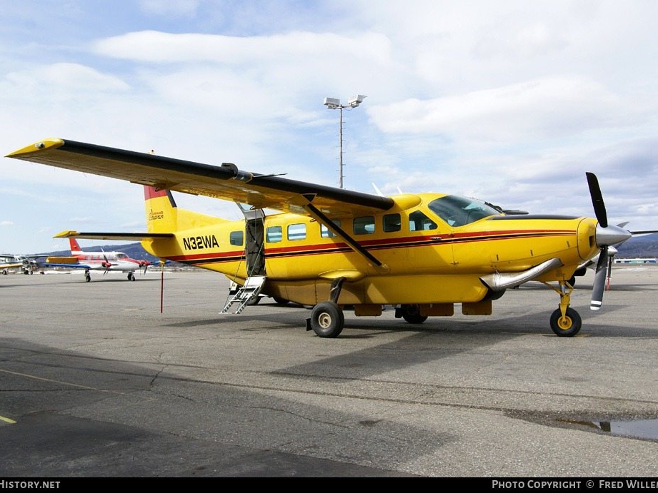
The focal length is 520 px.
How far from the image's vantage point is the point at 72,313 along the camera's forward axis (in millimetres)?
16770

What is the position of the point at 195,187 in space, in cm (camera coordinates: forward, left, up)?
(1049, 267, 117)

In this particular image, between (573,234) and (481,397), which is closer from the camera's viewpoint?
(481,397)

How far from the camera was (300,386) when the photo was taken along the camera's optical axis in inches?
261

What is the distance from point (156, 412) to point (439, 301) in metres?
6.88

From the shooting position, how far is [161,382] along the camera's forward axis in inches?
275

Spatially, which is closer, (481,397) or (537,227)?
(481,397)

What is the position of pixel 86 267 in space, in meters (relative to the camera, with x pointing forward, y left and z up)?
(52.34, 24.19, -2.14)

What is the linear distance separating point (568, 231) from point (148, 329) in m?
9.66

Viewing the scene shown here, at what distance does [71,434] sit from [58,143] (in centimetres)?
402

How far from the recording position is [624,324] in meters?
12.0

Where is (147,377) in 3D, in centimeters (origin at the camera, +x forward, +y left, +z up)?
(730, 252, -182)

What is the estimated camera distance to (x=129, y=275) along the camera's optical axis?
48.2m

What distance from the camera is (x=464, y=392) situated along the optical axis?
20.0 feet

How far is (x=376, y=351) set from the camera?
9.26 m

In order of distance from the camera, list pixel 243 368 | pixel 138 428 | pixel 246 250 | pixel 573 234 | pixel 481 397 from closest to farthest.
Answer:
pixel 138 428 < pixel 481 397 < pixel 243 368 < pixel 573 234 < pixel 246 250

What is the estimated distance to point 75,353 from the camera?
9.25 metres

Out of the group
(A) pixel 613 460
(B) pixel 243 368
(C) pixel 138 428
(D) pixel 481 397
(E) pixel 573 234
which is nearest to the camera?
(A) pixel 613 460

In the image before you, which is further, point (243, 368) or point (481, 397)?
point (243, 368)

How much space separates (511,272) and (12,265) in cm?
7069

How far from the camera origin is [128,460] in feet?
13.5

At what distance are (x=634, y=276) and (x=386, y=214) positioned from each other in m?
39.7

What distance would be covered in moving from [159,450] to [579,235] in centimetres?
825
